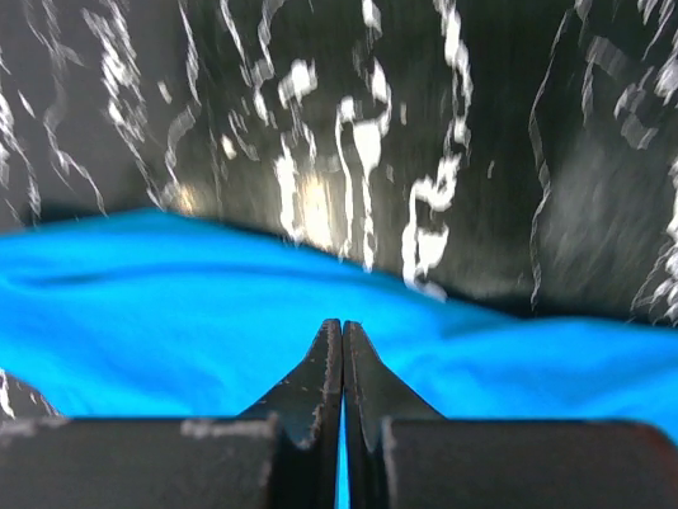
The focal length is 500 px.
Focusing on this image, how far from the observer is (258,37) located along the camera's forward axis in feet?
0.85

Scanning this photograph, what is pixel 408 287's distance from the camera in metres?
0.26

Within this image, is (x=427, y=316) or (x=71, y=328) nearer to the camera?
(x=427, y=316)

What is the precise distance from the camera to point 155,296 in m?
0.29

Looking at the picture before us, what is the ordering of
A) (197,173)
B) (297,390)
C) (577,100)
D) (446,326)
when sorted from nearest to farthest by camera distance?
(297,390), (577,100), (446,326), (197,173)

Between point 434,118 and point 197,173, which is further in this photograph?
point 197,173

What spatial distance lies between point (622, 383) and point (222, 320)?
209mm

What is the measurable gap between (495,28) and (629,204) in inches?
3.93

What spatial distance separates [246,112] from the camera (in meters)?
0.27

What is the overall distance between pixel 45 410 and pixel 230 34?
1.002 feet

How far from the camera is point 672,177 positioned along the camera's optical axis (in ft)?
0.70

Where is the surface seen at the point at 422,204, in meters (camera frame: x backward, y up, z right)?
(-0.251, 0.025, 0.042)

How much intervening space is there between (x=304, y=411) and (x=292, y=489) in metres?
0.03

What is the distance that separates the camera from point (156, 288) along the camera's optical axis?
0.942 feet

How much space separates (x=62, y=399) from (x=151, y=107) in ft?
0.67

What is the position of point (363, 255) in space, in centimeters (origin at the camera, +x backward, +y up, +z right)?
(-26.6, -0.1, 1.3)

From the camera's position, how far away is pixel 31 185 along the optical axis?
0.33 m

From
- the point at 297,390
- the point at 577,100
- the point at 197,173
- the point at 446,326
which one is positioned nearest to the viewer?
the point at 297,390

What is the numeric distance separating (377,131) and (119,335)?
0.20 m

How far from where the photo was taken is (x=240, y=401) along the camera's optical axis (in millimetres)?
292

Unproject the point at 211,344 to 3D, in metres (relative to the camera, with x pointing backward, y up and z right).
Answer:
(-0.292, -0.053, -0.075)

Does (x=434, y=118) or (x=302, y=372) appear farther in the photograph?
(x=434, y=118)

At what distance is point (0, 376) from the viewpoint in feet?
1.24
